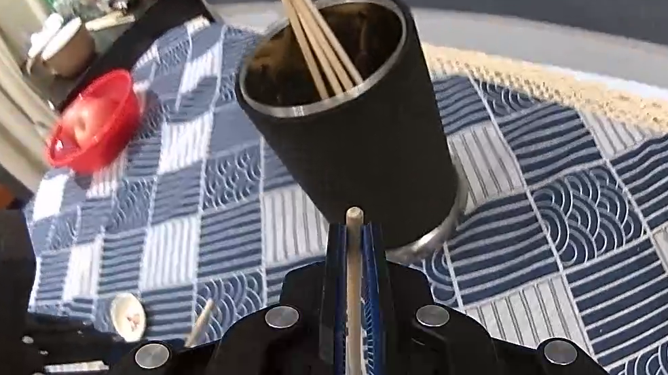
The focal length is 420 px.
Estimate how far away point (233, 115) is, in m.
0.49
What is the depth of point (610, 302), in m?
0.22
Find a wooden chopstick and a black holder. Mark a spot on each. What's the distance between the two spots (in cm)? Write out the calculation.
Wooden chopstick: at (299, 34), depth ≈ 25.7 cm
Black holder: at (370, 147), depth ≈ 21.6 cm
Gap in the image plane ≈ 8.1 cm
Depth gap = 25.7 − 21.6 = 4.1 cm
Total distance = √(gap in the image plane² + depth gap²) = √(8.1² + 4.1²) = 9.1 cm
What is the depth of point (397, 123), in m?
0.21
